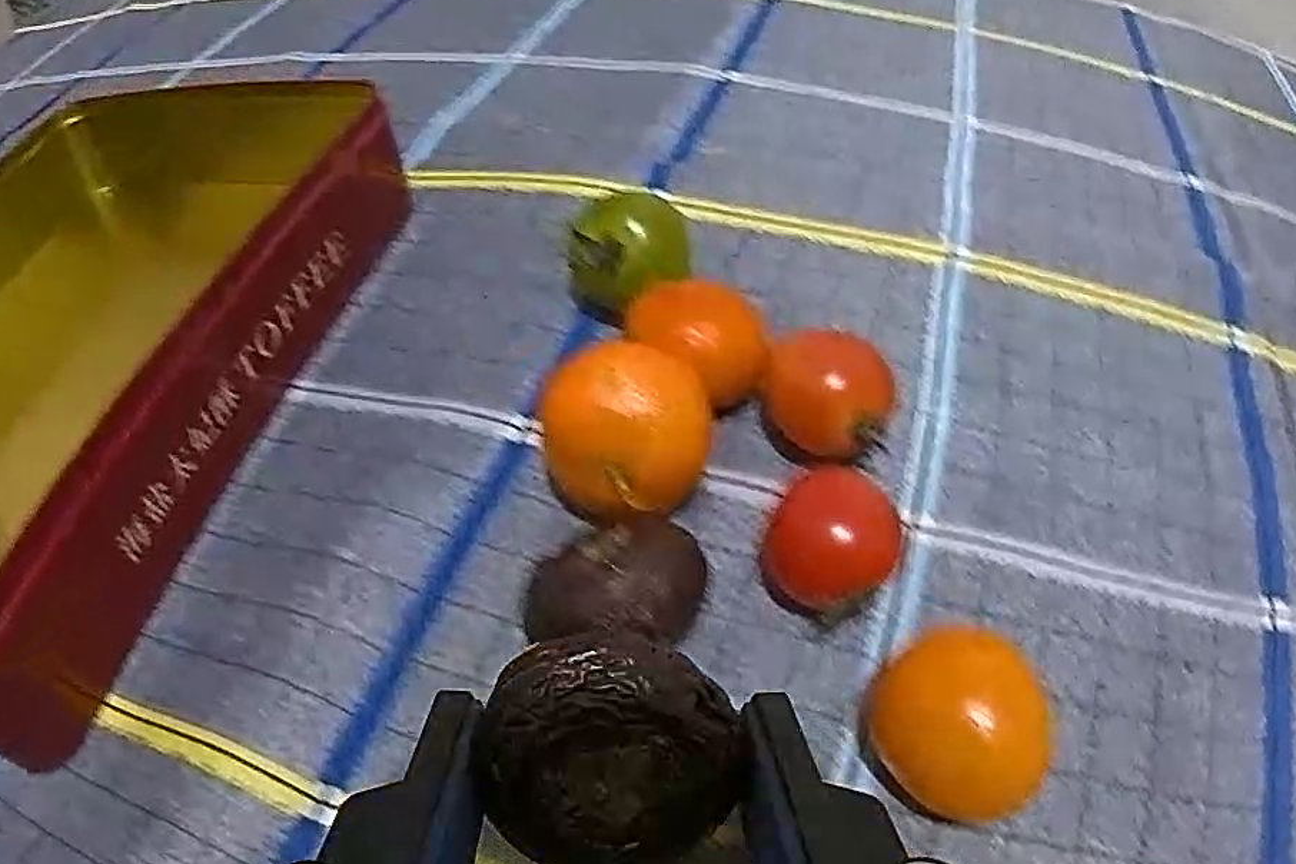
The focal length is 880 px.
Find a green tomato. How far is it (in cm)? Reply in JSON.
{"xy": [628, 246], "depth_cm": 23.3}
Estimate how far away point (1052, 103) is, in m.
0.333
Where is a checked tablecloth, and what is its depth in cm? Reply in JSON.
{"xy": [1186, 321], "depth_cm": 24.3}
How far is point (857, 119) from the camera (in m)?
0.323
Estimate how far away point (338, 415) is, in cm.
24.3
